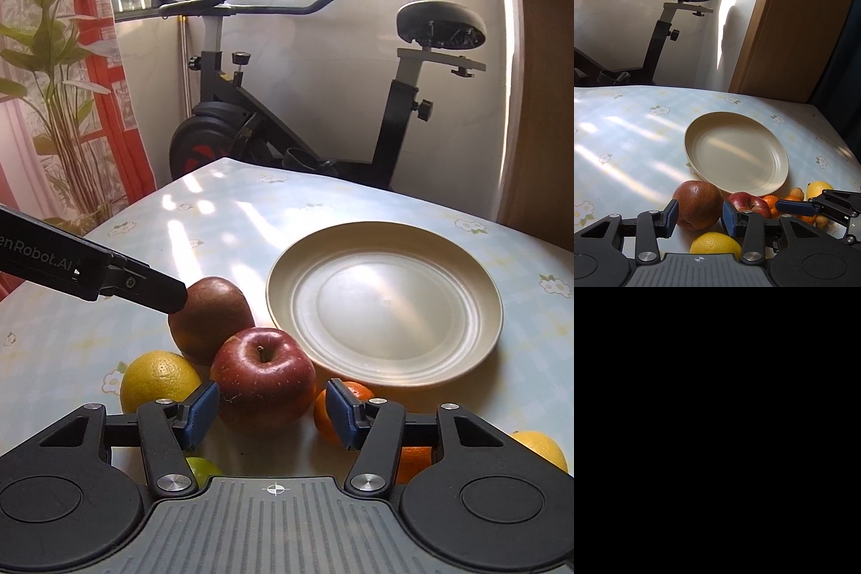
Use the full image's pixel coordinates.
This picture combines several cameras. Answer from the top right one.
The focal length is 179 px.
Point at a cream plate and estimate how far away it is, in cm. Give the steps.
Position in the image: (736, 152)
Edges: (688, 127), (785, 180)
Size in pixels = sqrt((785 - 688)^2 + (180 - 127)^2) = 111 px
Actual size ≈ 19.1 cm
Depth = focal length * actual size / size in pixels = 179 * 19.1 / 111 = 30.8 cm
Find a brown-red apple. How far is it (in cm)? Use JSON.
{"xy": [698, 204], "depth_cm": 18.5}
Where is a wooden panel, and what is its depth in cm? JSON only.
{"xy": [787, 48], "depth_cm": 40.0}
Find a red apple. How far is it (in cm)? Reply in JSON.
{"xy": [747, 202], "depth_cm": 20.5}
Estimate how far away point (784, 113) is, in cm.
47.1
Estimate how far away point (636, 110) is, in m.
0.355
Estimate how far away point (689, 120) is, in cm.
36.2
